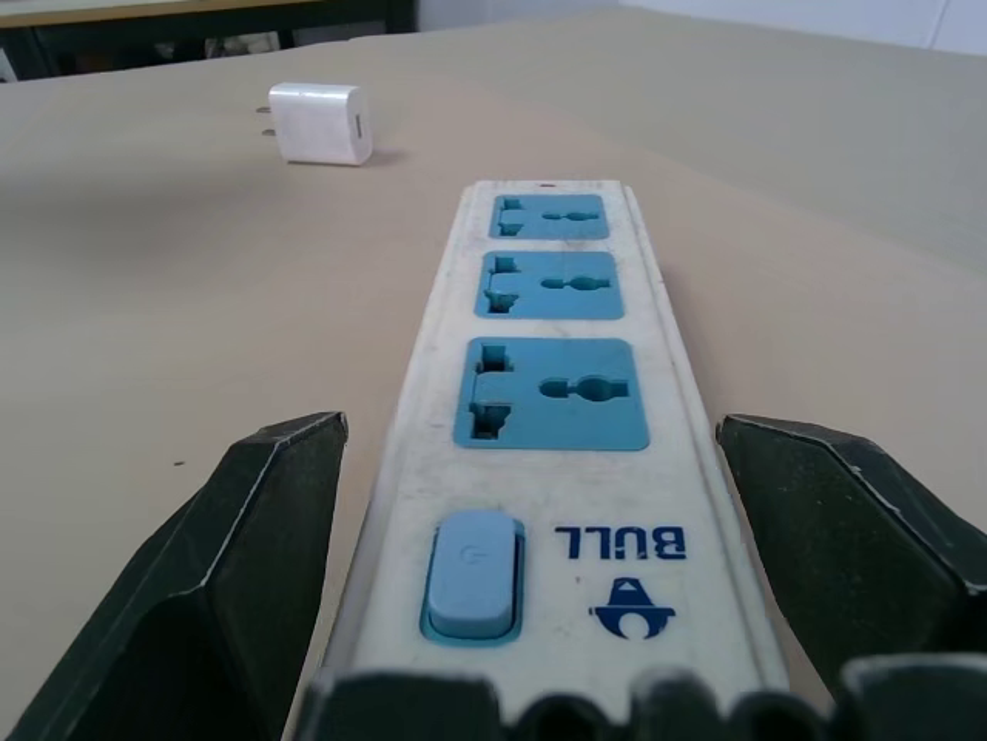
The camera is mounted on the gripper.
Check whether the width of the small white charger block is under 2.3 centimeters. Write 1 for yes and 0 for no.
0

the depth at the small white charger block? I need it in centimeters.
~28.9 centimeters

